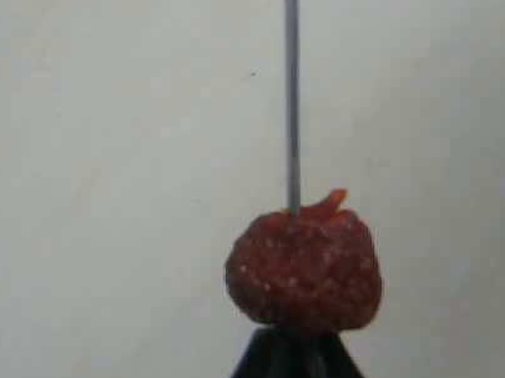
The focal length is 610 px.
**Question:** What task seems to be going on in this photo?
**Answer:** A soft-looking red item seems to be getting put on or taken off a thin metal rod.

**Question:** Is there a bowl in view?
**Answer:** No, there's no bowl in view.

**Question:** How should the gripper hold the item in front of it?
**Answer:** Gently, so it isn't squashed.

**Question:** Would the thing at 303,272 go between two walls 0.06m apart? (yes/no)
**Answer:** yes

